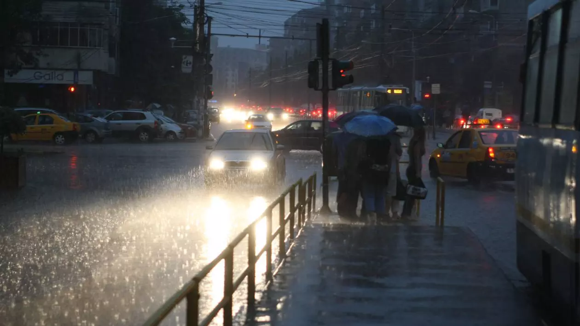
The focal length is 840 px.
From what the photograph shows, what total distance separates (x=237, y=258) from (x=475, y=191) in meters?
11.5

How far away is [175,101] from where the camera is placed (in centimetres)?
7662

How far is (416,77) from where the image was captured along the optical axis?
253 feet

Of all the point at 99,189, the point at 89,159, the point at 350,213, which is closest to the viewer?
the point at 350,213

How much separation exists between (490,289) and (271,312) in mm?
2387

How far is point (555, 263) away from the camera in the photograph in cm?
653

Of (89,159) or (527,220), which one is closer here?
(527,220)

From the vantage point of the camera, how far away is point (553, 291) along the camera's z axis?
266 inches

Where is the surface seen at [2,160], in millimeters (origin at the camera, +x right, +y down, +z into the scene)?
(-6777, -70, 19750)

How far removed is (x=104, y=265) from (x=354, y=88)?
54.7m

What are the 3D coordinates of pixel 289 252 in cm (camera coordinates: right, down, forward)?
(0, 111, 1045)

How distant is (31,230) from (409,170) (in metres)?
6.26

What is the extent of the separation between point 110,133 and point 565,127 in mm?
39008

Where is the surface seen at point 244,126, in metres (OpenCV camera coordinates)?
(-3.43, -2.73, 63.47)

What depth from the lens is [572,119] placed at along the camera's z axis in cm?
599

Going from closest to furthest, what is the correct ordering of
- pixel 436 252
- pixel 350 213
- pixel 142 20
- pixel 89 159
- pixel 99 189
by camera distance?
pixel 436 252
pixel 350 213
pixel 99 189
pixel 89 159
pixel 142 20

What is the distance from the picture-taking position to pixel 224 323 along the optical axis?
243 inches

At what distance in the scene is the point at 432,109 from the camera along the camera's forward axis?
157 feet

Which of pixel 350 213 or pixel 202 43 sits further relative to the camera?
pixel 202 43

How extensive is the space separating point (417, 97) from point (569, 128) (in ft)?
175

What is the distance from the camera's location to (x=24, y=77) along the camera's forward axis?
57.8m

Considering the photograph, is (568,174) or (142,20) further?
(142,20)

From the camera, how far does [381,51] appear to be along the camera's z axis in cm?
4975
